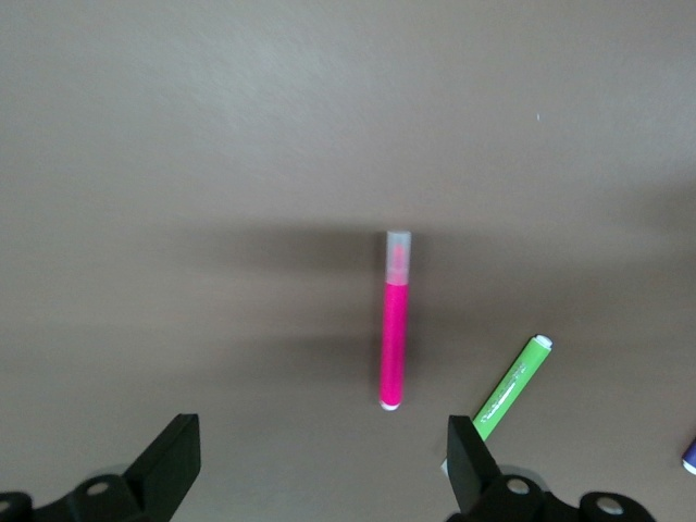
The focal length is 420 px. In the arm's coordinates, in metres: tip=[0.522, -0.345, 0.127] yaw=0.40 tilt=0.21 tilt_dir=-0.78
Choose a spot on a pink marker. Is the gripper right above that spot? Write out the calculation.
Pink marker: at (397, 239)
Spot straight below the gripper: (320, 303)
Error right in the image ≈ 0.053 m
Error up in the image ≈ 0.044 m
Image right, in the arm's axes = (cos(yaw), sin(yaw)) = (cos(0.40), sin(0.40)) = (0.921, 0.389)
Image up, in the arm's axes = (-sin(yaw), cos(yaw)) = (-0.389, 0.921)
Move = error right × image right + error up × image up = 0.053 × (0.921, 0.389) + 0.044 × (-0.389, 0.921) = (0.032, 0.061) m
New position = tip + move = (0.522, -0.345) + (0.032, 0.061) = (0.554, -0.284) m
Distance to move = √(0.032² + 0.061²) = 0.069 m
Lined up (within 0.02 m)? 0.069 ≥ 0.02, so no
